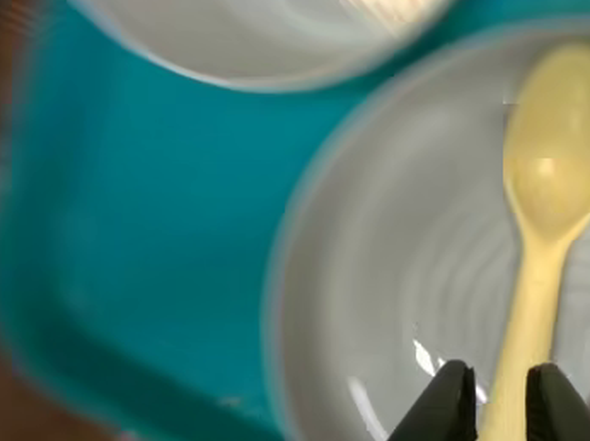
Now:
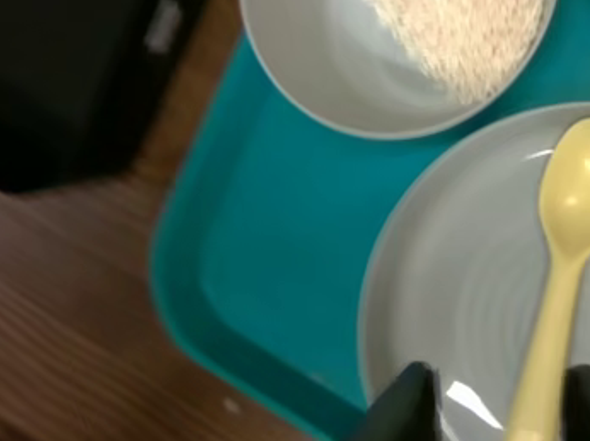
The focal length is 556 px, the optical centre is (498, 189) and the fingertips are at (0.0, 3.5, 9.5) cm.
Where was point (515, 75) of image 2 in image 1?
out of view
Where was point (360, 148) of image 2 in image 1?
[250, 105]
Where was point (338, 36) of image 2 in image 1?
out of view
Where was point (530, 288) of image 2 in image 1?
[497, 281]
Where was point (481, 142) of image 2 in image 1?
[416, 89]
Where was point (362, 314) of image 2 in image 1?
[271, 321]
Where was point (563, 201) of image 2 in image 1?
[536, 163]
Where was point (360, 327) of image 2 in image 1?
[271, 337]
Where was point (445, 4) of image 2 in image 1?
out of view
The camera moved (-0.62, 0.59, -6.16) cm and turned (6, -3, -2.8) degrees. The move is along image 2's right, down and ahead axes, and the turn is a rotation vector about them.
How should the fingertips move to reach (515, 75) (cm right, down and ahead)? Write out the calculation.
Match in image 1: out of view, so can't triangulate
Estimated depth ≈ 21.4 cm
Right of the camera = (x − centre x) × depth ÷ focal length = (515 − 498) × 21.4 ÷ 556 = 0.7 cm
Down from the camera = (y − centre y) × depth ÷ focal length = (75 − 189) × 21.4 ÷ 556 = -4.4 cm
Offset = (right, down, depth) − fingertips = (0.7, -4.4, 21.4) − (0.0, 3.5, 9.5) = (0.7, -7.9, 11.9) cm
Between the fingers? no
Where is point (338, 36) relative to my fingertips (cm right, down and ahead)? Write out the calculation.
Match in image 1: out of view, so can't triangulate
Estimated depth ≈ 24.1 cm
Right of the camera = (x − centre x) × depth ÷ focal length = (338 − 498) × 24.1 ÷ 556 = -6.9 cm
Down from the camera = (y − centre y) × depth ÷ focal length = (36 − 189) × 24.1 ÷ 556 = -6.6 cm
Offset = (right, down, depth) − fingertips = (-6.9, -6.6, 24.1) − (0.0, 3.5, 9.5) = (-6.9, -10.1, 14.6) cm
Between the fingers? no
